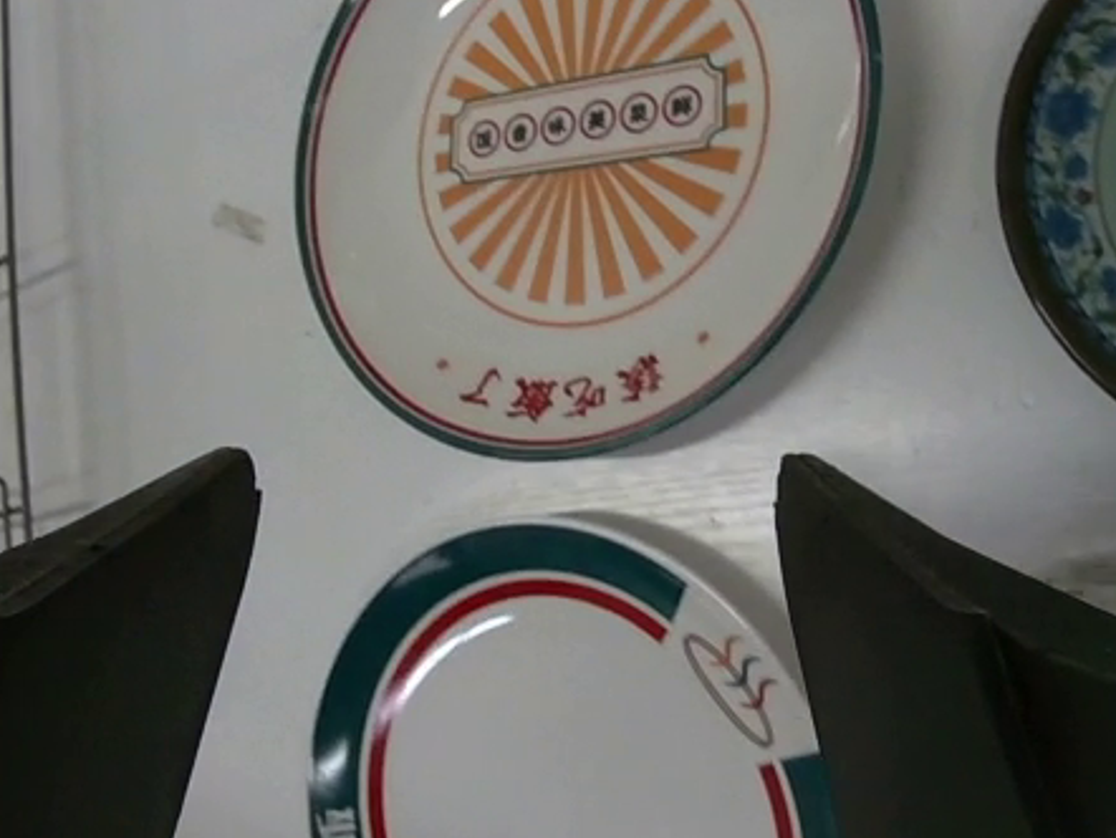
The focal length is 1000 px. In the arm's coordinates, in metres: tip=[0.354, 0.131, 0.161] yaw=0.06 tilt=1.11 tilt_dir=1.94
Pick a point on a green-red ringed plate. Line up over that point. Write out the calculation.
Green-red ringed plate: pixel (566, 763)
Going straight down, the gripper lands at: (805, 488)
Error right in the image ≈ -0.075 m
Error up in the image ≈ -0.081 m
Image right, in the arm's axes = (cos(yaw), sin(yaw)) = (cos(0.06), sin(0.06)) = (0.998, 0.060)
Image up, in the arm's axes = (-sin(yaw), cos(yaw)) = (-0.060, 0.998)
Move = error right · image right + error up · image up = -0.075 · (0.998, 0.060) + (-0.081) · (-0.060, 0.998) = (-0.070, -0.085) m
New position = tip + move = (0.354, 0.131) + (-0.070, -0.085) = (0.284, 0.046) m
Distance to move = √((-0.070)² + (-0.085)²) = 0.110 m
Lined up already (within 0.02 m)? 0.110 ≥ 0.02, so no
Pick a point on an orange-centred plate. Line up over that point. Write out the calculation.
Orange-centred plate: pixel (592, 129)
Going straight down, the gripper lands at: (805, 488)
Error right in the image ≈ -0.062 m
Error up in the image ≈ 0.113 m
Image right, in the arm's axes = (cos(yaw), sin(yaw)) = (cos(0.06), sin(0.06)) = (0.998, 0.060)
Image up, in the arm's axes = (-sin(yaw), cos(yaw)) = (-0.060, 0.998)
Move = error right · image right + error up · image up = -0.062 · (0.998, 0.060) + 0.113 · (-0.060, 0.998) = (-0.069, 0.109) m
New position = tip + move = (0.354, 0.131) + (-0.069, 0.109) = (0.285, 0.240) m
Distance to move = √((-0.069)² + 0.109²) = 0.129 m
Lined up already (within 0.02 m)? 0.129 ≥ 0.02, so no
